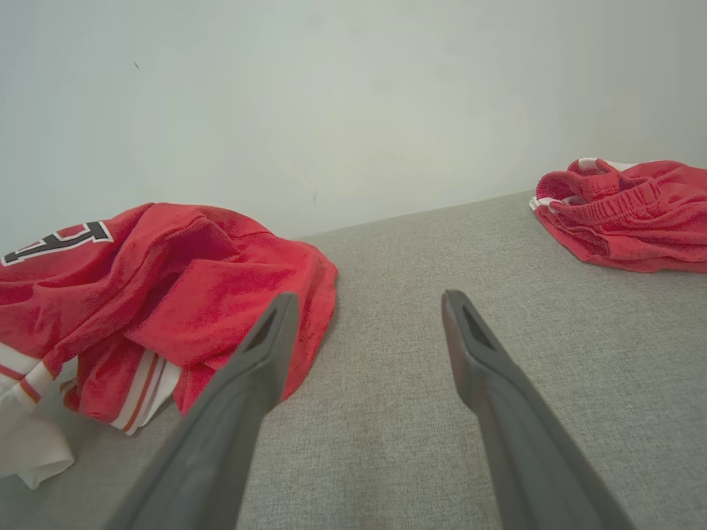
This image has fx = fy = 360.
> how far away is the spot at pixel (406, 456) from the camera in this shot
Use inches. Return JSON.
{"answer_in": 7}
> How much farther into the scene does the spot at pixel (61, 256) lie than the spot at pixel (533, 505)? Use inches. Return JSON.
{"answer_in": 7}
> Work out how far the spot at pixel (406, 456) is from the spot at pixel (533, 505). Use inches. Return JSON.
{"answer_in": 5}
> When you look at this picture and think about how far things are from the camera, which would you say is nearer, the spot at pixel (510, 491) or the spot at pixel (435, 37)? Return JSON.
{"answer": "spot at pixel (510, 491)"}
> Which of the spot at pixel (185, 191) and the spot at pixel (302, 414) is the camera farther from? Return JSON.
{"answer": "spot at pixel (185, 191)"}
